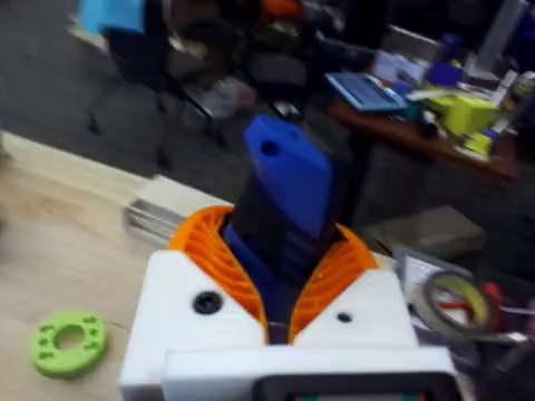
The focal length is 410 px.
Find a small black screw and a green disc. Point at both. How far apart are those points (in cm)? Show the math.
Small black screw: at (208, 300), depth ≈ 14.6 cm
Green disc: at (60, 361), depth ≈ 48.9 cm
Difference in the image plane ≈ 28.4 cm
Depth difference = 48.9 - 14.6 = 34.3 cm
Straight-line distance = √(difference in the image plane² + depth difference²) = √(28.4² + 34.3²) = 44.5 cm
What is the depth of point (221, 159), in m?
2.574
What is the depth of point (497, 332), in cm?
58.8
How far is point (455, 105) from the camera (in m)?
1.496
